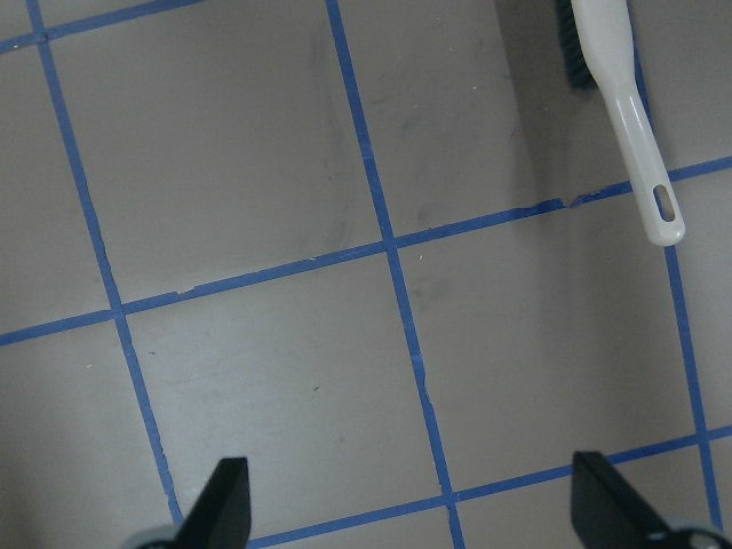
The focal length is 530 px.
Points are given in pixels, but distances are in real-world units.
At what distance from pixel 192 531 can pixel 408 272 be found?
36.5 centimetres

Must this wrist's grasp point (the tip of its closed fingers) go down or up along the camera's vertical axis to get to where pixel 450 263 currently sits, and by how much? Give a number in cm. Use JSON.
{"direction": "up", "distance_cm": 6.6}

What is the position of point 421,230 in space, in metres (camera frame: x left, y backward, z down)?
(-0.042, -0.460, -0.035)

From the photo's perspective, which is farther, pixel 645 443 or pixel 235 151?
pixel 645 443

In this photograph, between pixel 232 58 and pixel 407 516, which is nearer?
pixel 232 58

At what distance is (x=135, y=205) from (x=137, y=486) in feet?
0.836

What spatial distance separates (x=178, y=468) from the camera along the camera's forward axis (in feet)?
1.573

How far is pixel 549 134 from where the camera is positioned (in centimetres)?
45.3

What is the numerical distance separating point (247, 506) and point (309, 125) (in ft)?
1.178

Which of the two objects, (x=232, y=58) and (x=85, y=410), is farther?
(x=85, y=410)

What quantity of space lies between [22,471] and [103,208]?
0.254 metres

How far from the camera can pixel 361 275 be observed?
463 mm

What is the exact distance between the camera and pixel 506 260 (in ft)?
1.523

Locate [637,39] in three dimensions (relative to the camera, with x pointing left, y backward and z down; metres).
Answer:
(-0.224, -0.446, -0.196)

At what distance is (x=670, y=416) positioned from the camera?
18.98 inches

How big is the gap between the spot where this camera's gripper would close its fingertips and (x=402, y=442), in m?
0.335

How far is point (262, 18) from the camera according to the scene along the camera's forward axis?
1.440 feet

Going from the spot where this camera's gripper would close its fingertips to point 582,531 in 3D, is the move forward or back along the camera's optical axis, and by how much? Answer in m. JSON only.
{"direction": "back", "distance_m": 0.021}

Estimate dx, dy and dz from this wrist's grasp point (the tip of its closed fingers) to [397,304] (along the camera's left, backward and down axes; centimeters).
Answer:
(-1.1, -30.7, -3.0)

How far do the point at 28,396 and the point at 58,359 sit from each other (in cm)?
4.5

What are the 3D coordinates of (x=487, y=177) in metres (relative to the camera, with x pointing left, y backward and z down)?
(-0.099, -0.456, -0.080)

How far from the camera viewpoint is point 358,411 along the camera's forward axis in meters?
0.476

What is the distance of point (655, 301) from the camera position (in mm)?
471

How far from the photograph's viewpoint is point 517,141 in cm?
45.4

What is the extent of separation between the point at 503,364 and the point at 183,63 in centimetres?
37.8
